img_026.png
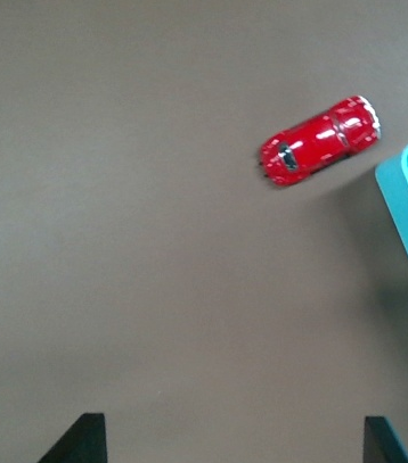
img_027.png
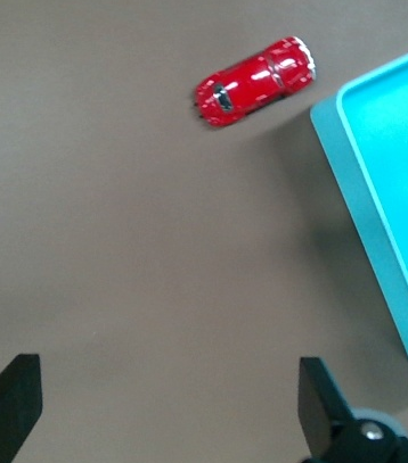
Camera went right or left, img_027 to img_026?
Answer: left
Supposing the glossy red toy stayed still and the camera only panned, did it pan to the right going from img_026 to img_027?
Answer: yes
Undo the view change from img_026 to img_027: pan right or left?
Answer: left
